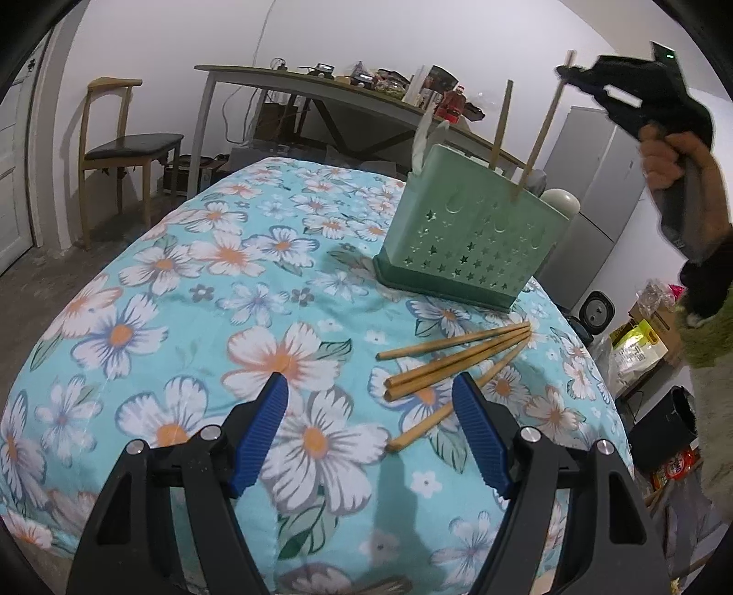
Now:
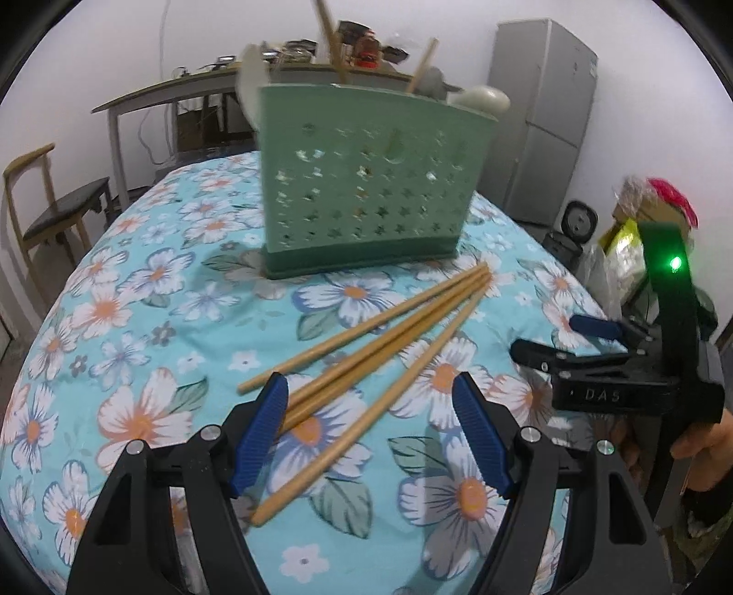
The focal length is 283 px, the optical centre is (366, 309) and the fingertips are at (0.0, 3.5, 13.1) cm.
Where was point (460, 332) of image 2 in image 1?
[511, 363]
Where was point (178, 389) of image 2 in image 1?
[322, 343]
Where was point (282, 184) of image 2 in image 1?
[426, 221]
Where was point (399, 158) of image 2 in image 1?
[502, 230]
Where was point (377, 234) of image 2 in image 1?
[467, 278]
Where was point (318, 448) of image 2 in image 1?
[433, 408]
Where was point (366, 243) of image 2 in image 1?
[457, 283]
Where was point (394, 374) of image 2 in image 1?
[475, 375]
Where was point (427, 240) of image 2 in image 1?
[495, 294]
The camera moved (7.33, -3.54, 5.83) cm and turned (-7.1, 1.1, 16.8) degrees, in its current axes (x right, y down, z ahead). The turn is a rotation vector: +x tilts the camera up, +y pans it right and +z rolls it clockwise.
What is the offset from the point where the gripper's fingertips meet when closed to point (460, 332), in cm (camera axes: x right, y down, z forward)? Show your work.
Same point in image 1: (511, 363)
Lens distortion: too large to triangulate
Estimated depth: about 18.2 cm
Right of the camera: about 6.2 cm
Down from the camera: about 1.5 cm
From the fingertips = (right, down, depth) - fingertips = (6.2, 1.5, 18.2) - (0.0, 3.5, 13.1) = (6.2, -2.0, 5.1) cm
Between the fingers? no
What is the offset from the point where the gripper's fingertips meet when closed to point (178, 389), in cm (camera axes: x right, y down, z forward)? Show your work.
Same point in image 1: (322, 343)
Lens distortion: too large to triangulate
Estimated depth: about 12.2 cm
Right of the camera: about -10.0 cm
Down from the camera: about 4.3 cm
From the fingertips = (right, down, depth) - fingertips = (-10.0, 4.3, 12.2) - (0.0, 3.5, 13.1) = (-10.0, 0.8, -0.9) cm
Between the fingers? no
